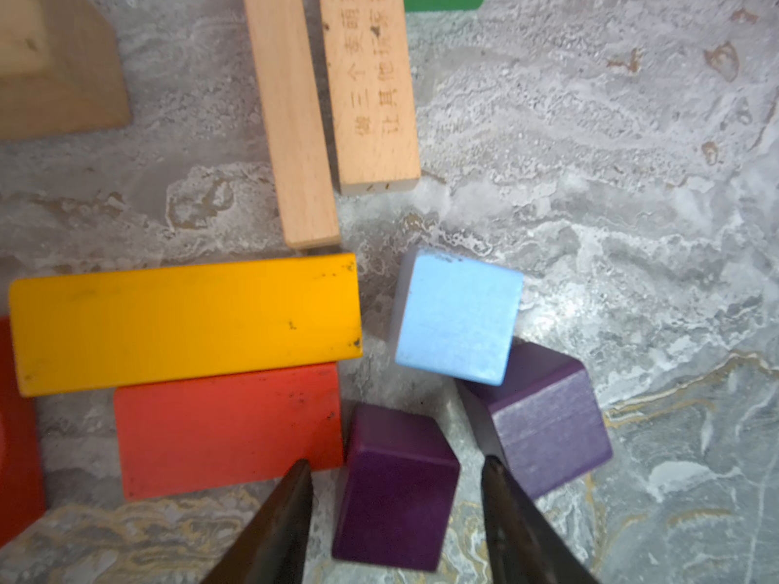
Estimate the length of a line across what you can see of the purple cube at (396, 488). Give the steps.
Actual span ≈ 2.9 cm
Edges: (345, 480), (453, 497)
Span in pixels = √((453 - 345)² + (497 - 480)²) = 109 px
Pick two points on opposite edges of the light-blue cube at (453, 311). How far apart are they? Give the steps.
Actual span ≈ 2.9 cm
Edges: (440, 373), (466, 258)
Span in pixels = √((466 - 440)² + (373 - 258)²) = 118 px
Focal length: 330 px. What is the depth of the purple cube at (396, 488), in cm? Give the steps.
Distance = focal length × actual span / span in pixels = 330 × 2.9 / 109 = 8.8 cm
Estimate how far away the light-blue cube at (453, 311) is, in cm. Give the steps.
Distance = focal length × actual span / span in pixels = 330 × 2.9 / 118 = 8.1 cm
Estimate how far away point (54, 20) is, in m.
0.077
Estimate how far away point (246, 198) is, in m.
0.106
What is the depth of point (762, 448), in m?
0.136
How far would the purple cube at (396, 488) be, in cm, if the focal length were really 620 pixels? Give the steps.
Distance = focal length × actual span / span in pixels = 620 × 2.9 / 109 = 16.5 cm
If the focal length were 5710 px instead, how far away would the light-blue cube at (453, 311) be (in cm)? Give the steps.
Distance = focal length × actual span / span in pixels = 5710 × 2.9 / 118 = 140.3 cm
